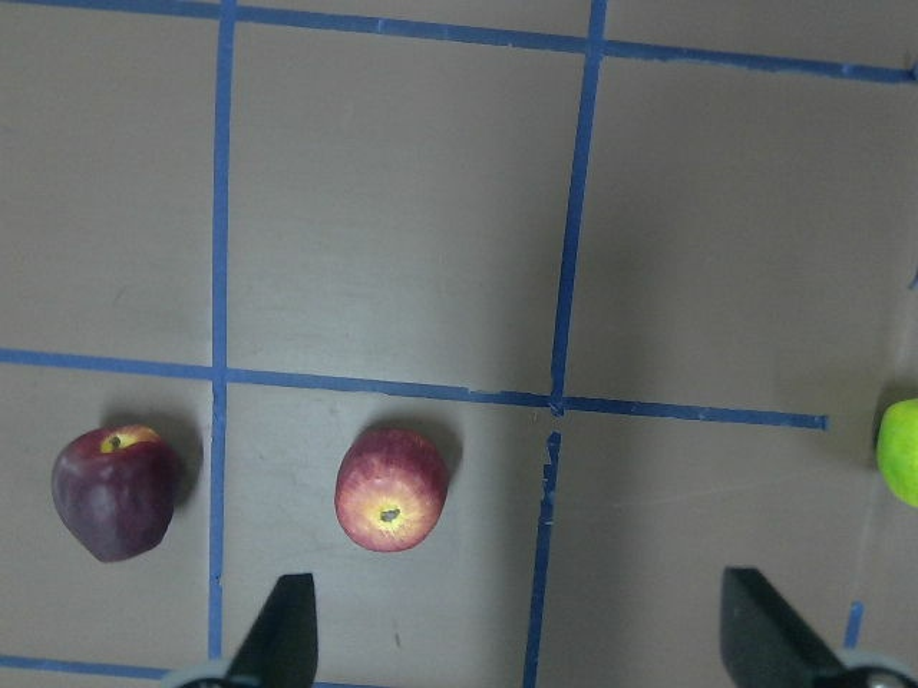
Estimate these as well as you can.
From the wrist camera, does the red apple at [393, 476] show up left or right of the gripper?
Left.
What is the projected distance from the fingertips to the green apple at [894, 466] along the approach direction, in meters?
0.271 meters.
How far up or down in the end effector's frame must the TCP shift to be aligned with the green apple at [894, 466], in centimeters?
5.2 centimeters down.
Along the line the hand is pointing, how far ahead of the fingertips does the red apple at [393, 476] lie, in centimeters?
25.3 centimeters.
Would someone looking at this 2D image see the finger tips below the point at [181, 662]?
No.
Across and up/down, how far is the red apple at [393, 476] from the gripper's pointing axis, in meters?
0.058 meters to the left and 0.053 meters down.
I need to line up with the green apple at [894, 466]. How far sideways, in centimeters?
26.8 centimeters to the right.
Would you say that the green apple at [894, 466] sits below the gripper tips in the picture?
No.
